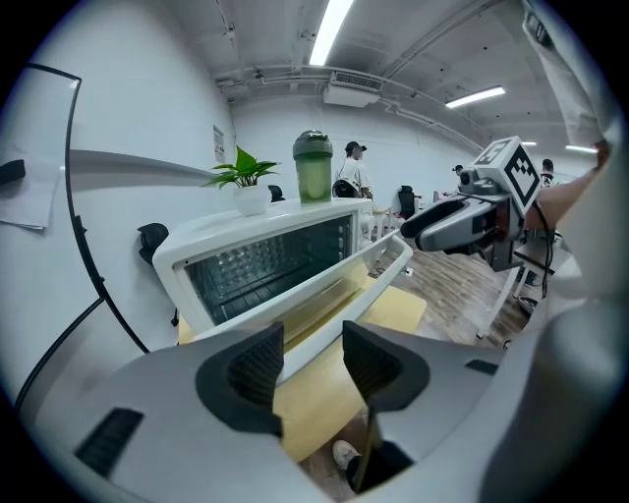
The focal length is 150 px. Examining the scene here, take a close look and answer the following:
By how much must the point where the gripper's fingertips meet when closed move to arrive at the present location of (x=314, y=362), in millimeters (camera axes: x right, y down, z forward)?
(-4, 174, 144)

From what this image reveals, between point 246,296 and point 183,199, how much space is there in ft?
5.083

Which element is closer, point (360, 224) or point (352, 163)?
point (360, 224)

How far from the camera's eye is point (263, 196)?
21.1 centimetres

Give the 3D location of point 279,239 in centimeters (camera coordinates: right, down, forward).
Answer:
(-10.9, -3.1, 49.0)

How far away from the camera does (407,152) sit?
2.906 m

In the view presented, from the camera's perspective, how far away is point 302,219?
0.739ft

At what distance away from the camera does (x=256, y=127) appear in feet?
7.611

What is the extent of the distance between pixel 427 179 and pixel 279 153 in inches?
149.46

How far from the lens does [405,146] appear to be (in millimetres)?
2848

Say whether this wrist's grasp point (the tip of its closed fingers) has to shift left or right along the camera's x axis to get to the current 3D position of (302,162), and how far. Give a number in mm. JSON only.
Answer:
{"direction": "left", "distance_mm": 29}

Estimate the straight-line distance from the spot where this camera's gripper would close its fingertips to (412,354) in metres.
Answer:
0.073

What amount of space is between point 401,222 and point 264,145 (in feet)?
10.674

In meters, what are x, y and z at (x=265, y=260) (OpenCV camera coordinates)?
(-0.154, 0.041, 0.481)

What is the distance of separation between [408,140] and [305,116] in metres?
2.545

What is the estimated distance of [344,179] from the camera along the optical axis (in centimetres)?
168.6

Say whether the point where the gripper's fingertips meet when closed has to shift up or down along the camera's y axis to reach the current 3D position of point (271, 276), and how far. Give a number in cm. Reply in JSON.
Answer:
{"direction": "down", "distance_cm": 4.1}

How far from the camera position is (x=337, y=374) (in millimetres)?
225

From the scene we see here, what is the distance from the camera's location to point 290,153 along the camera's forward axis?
2638 millimetres

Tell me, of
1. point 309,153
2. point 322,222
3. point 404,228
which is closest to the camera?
point 404,228

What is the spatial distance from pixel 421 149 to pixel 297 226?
15.263ft

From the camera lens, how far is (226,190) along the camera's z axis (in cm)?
230.1

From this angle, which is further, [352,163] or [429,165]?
[429,165]

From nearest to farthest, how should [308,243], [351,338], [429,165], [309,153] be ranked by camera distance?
[351,338] → [309,153] → [308,243] → [429,165]

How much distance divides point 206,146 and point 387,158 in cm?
352.3

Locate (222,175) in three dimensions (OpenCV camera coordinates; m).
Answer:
(-0.130, -0.106, 0.184)
